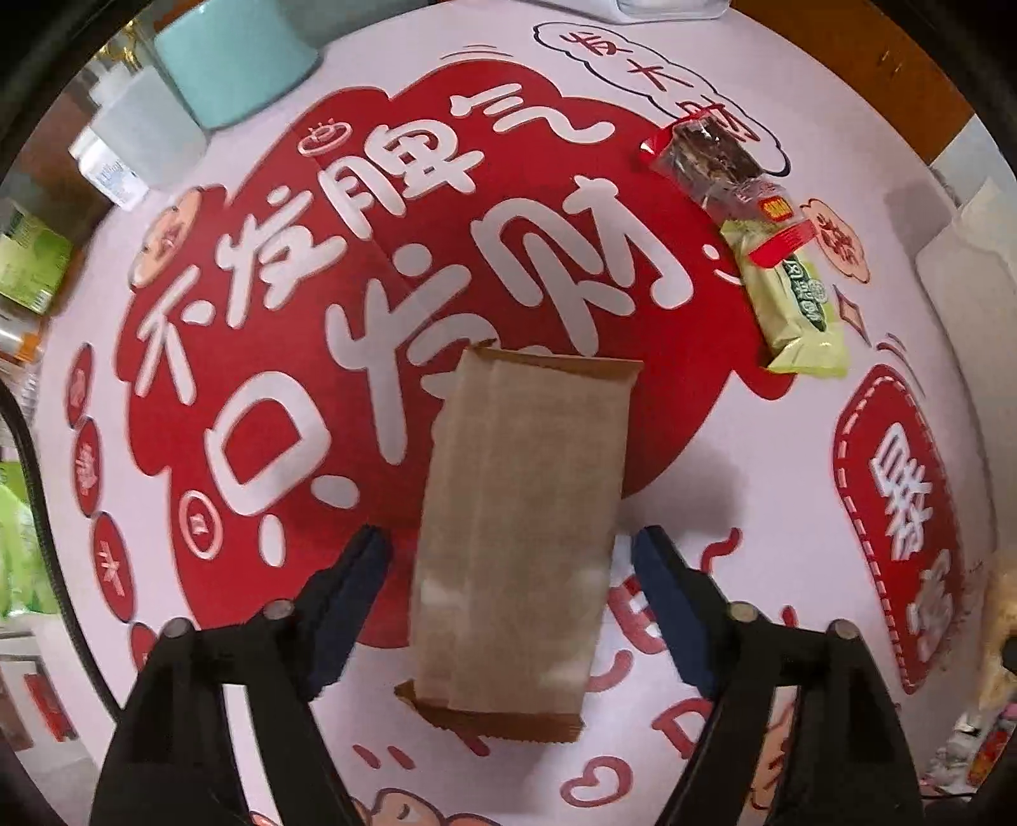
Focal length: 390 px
Suppose the tan paper-wrapped snack bar got nudged directly away from the green packet at (794, 298). Would it move to the left or right in the image? -> Left.
If you spun the picture half a turn, which of the green packet at (794, 298) or the tan paper-wrapped snack bar would sit higher in the frame? -> The tan paper-wrapped snack bar.
Should a gripper that must stay clear of the tan paper-wrapped snack bar avoid moving right from the green packet at (794, 298), as seen by the camera? -> No.
